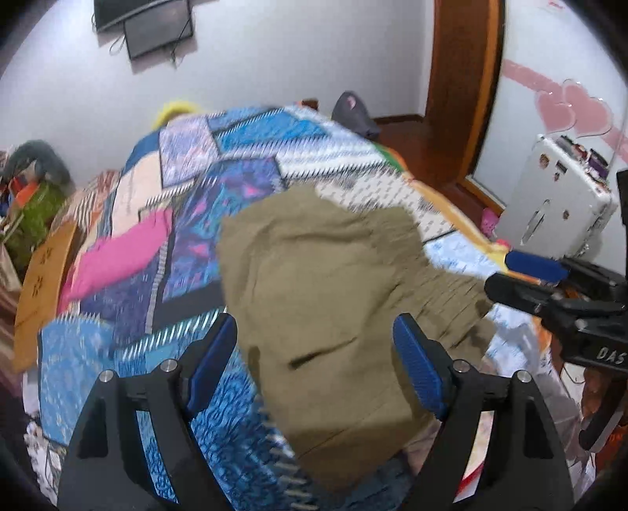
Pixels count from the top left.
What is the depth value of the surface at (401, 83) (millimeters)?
1654 mm
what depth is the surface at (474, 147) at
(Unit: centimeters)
101.4 cm
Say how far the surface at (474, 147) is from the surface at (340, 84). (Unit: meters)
1.087 m
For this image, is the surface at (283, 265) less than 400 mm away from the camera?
yep
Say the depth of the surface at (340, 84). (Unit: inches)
58.8 in
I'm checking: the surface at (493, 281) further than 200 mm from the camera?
nope
